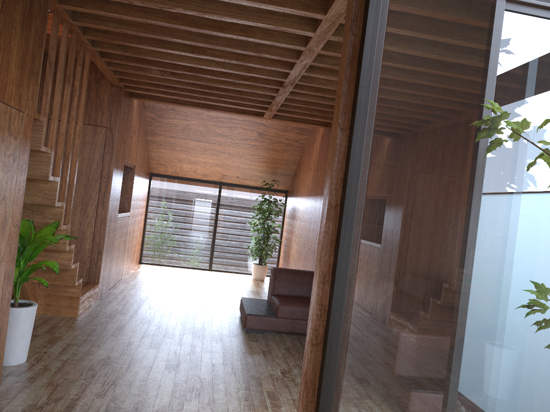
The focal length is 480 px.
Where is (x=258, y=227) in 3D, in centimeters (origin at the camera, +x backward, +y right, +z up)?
(-794, -40, -32)

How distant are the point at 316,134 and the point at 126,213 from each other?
2.76m

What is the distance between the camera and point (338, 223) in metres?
2.05

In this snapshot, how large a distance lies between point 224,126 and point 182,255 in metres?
2.50

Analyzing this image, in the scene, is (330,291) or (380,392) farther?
(330,291)

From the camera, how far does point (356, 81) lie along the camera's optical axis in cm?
205

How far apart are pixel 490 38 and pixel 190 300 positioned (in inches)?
199

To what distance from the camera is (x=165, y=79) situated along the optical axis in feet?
15.3

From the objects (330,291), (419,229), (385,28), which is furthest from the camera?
(330,291)

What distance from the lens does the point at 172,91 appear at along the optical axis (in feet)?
16.3

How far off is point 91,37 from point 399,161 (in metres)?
2.89

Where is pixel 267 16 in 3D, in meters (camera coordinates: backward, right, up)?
(-2.85, -0.09, 1.15)

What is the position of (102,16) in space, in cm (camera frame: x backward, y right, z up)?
(-324, -123, 131)

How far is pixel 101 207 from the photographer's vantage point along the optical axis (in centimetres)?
509

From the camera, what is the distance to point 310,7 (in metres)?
2.61

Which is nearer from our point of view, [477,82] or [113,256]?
[477,82]

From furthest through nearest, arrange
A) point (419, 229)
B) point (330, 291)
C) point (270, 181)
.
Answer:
point (270, 181) → point (330, 291) → point (419, 229)

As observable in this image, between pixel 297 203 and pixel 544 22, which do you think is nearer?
pixel 544 22

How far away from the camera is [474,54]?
3.76 ft

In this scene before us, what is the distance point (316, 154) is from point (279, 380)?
365cm

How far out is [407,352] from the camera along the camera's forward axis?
131 centimetres

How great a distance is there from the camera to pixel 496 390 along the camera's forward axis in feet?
2.98

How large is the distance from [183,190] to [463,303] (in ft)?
24.4
